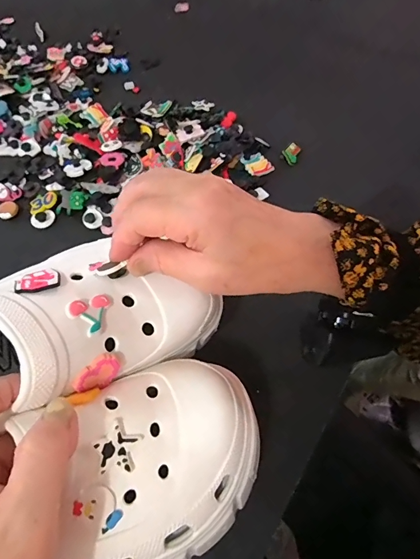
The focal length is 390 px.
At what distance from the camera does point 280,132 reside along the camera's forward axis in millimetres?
799

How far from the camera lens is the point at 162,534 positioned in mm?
210

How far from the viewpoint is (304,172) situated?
454 mm

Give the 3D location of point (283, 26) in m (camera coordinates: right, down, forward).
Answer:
(0.133, -0.459, 0.700)

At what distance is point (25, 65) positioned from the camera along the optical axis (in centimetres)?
53.9

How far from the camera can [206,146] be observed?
0.444 meters

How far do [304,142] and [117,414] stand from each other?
71.3cm

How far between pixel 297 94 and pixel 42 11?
0.566 m

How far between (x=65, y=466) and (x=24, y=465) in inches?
0.69

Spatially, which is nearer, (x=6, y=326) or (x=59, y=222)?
(x=6, y=326)

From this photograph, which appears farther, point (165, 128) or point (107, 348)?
point (165, 128)

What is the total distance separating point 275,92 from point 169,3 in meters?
0.280

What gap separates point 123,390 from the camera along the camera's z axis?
0.227 m

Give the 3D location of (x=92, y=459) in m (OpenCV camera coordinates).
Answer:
(-0.060, 0.093, 0.199)

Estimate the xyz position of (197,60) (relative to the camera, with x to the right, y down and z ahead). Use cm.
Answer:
(-2.7, -45.9, 80.8)

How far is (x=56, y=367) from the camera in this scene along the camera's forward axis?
0.672 feet

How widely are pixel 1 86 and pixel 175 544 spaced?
0.550m

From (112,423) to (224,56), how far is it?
780 mm

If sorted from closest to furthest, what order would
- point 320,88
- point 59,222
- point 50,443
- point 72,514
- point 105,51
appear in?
point 50,443 < point 72,514 < point 59,222 < point 105,51 < point 320,88

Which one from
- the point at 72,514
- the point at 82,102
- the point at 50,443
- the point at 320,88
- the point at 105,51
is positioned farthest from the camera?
the point at 320,88

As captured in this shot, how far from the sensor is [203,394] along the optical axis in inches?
9.05

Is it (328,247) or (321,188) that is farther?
(321,188)

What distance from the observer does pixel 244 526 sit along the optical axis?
14.99 inches
